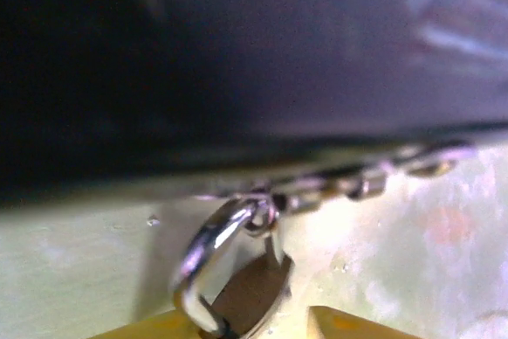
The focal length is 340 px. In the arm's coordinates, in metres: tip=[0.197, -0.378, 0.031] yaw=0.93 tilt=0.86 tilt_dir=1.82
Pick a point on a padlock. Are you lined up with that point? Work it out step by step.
Padlock: at (229, 321)
Where the gripper would land if lowered vertically: (234, 296)
Error right in the picture ≈ -0.003 m
Error up in the picture ≈ -0.006 m
Picture right, in the arm's axes = (cos(yaw), sin(yaw)) = (cos(0.93), sin(0.93)) = (0.598, 0.802)
Picture up, in the arm's axes = (-sin(yaw), cos(yaw)) = (-0.802, 0.598)
Move = error right × picture right + error up × picture up = -0.003 × (0.598, 0.802) + (-0.006) × (-0.802, 0.598) = (0.003, -0.006) m
New position = tip + move = (0.197, -0.378) + (0.003, -0.006) = (0.200, -0.384) m
Distance to move = √(0.003² + (-0.006)²) = 0.007 m
Lined up (within 0.02 m)? 0.007 < 0.02, so yes
